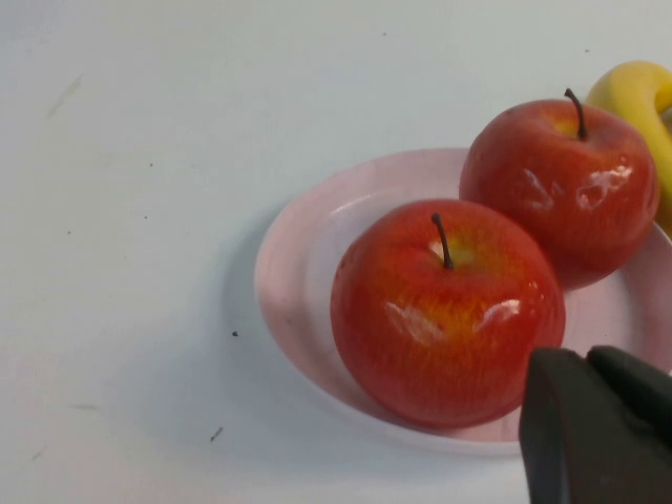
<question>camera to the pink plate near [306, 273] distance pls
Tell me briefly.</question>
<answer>It's roughly 29.9cm from the lens.</answer>
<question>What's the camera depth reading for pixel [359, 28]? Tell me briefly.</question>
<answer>That's 51.9cm.</answer>
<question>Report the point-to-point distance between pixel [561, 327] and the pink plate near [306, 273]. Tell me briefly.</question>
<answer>~13.0cm</answer>
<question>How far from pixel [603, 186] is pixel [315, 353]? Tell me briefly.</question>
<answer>Roughly 12.8cm in a straight line.</answer>
